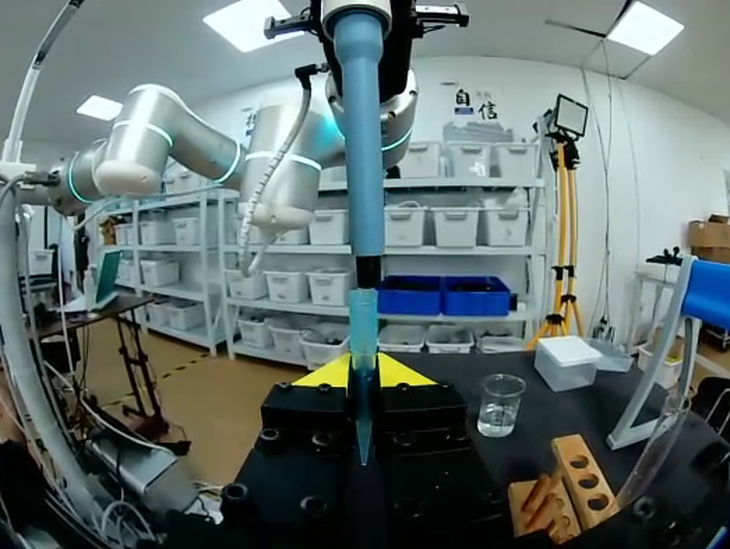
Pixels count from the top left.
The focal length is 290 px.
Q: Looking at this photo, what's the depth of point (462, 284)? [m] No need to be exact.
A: 2.1 m
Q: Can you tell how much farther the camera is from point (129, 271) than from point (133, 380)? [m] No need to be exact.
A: 1.4 m
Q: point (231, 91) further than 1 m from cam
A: yes
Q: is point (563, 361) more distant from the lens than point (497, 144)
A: no
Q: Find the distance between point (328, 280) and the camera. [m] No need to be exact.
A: 2.0 m
